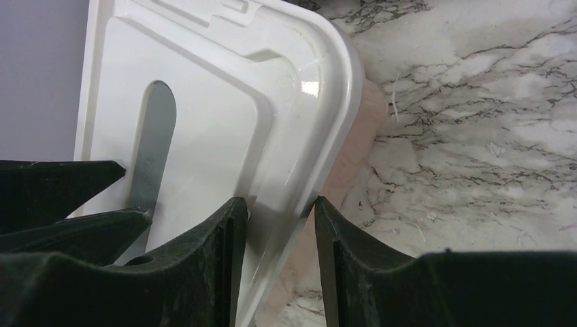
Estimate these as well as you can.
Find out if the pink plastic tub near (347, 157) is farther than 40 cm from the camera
no
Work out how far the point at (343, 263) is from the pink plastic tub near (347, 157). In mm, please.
214 mm
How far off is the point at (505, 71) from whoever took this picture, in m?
0.202 m
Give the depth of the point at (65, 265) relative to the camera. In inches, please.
1.4 in
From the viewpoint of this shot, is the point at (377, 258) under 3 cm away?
no
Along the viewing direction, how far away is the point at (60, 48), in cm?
51.7 cm
